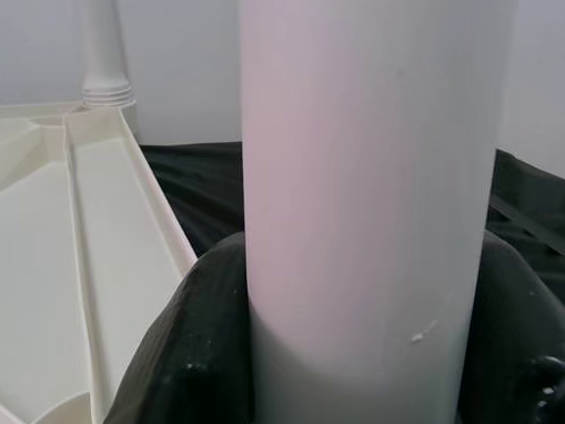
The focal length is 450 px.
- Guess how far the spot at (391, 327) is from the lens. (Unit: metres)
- The camera sees the spot at (391, 327) at a depth of 0.059 m.
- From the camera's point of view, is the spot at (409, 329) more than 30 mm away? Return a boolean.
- True
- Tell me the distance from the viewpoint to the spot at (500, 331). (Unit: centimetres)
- From the viewpoint of this photo, the spot at (500, 331) is 6.0 cm away.
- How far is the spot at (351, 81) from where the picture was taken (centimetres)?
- The z-distance from the camera to the spot at (351, 81) is 5.3 cm.
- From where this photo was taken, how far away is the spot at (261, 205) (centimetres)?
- The spot at (261, 205) appears at a camera distance of 6.3 cm.
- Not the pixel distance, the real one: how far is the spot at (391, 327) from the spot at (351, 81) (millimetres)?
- Taking depth into account, the spot at (391, 327) and the spot at (351, 81) are 32 mm apart.
